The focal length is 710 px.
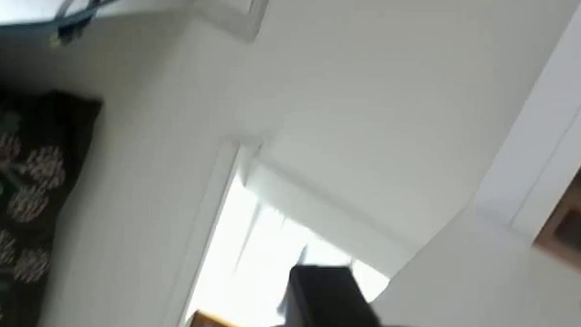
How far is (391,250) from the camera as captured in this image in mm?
957

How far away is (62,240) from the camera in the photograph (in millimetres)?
1269

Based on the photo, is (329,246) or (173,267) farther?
(173,267)

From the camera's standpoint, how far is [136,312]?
3.999 ft

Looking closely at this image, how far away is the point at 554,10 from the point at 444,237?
43.2 centimetres

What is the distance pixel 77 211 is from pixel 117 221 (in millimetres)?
96

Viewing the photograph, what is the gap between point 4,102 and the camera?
109.1cm

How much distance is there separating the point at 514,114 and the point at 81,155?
0.659m

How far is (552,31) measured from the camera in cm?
81.5

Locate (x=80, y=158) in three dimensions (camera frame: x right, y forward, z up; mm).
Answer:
(-345, 1144, 10)

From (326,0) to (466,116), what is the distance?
0.223 metres

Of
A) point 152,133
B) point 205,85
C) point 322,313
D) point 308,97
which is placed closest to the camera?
point 322,313

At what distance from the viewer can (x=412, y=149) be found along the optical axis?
3.004 ft

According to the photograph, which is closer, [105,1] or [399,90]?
[105,1]

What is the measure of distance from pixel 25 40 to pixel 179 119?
0.339 meters

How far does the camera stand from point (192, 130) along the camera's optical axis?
1068 millimetres

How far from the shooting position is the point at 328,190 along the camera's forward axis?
3.218 feet

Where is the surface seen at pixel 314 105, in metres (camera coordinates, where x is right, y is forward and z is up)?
(0.029, 0.963, 0.075)

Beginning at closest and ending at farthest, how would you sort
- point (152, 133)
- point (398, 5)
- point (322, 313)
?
point (322, 313), point (398, 5), point (152, 133)

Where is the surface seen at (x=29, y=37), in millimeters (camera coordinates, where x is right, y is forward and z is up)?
(-441, 1186, 215)

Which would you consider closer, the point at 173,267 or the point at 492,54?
the point at 492,54

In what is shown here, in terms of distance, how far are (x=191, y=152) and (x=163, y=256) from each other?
0.646 ft

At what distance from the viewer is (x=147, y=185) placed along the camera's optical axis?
3.723 feet
